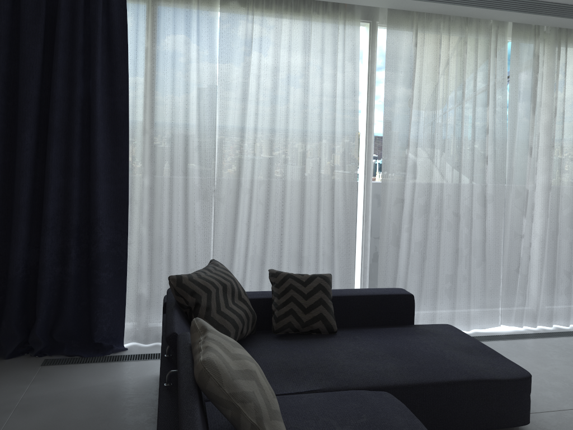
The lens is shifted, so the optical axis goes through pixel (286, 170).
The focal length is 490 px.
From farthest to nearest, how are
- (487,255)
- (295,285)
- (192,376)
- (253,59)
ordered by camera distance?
1. (487,255)
2. (253,59)
3. (295,285)
4. (192,376)

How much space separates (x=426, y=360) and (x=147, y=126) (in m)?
2.35

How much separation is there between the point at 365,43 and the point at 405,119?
2.29ft

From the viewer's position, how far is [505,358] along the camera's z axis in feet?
9.07

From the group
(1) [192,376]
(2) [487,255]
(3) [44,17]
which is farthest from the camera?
(2) [487,255]

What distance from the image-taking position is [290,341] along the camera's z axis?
111 inches

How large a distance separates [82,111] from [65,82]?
0.22 meters

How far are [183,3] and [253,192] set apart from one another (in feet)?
4.78

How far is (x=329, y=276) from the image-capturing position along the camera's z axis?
3.15 m

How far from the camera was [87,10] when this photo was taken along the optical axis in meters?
3.38

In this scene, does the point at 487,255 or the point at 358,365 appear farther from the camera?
the point at 487,255

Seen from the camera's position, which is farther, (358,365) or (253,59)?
(253,59)

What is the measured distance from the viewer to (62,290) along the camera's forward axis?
3.35m

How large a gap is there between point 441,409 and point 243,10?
287 centimetres

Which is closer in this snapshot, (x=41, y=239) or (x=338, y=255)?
(x=41, y=239)

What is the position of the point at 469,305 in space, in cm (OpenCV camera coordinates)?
(150, 110, 405)

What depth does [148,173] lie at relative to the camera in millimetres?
3502

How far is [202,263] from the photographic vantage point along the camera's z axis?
143 inches

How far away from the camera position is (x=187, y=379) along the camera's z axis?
5.44 ft

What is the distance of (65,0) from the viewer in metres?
3.29

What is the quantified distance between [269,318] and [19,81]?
2.23m

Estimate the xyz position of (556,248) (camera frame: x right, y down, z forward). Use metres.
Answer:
(2.31, 0.66, 4.23)

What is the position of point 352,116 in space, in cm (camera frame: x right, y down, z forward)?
(52, -42, 385)
